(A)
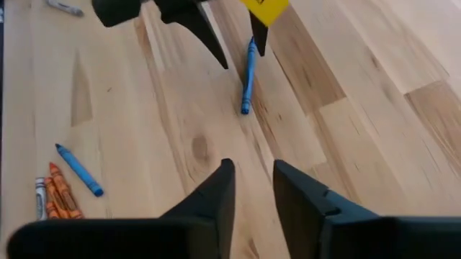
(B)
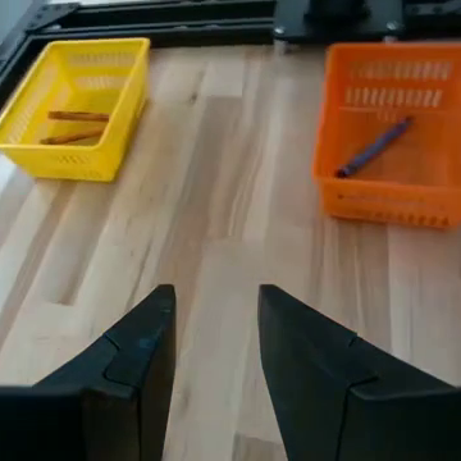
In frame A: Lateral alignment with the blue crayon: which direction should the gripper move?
left
